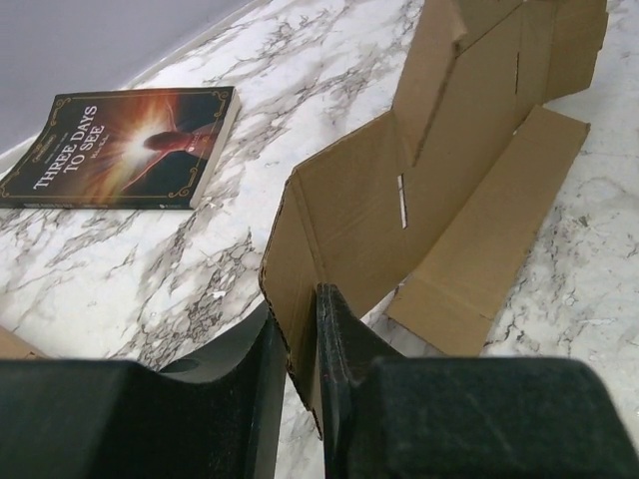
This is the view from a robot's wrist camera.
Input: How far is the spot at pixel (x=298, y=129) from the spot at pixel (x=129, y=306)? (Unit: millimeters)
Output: 208 mm.
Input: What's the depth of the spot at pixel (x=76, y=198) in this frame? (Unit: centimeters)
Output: 33.6 cm.
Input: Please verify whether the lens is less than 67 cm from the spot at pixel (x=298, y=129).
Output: Yep.
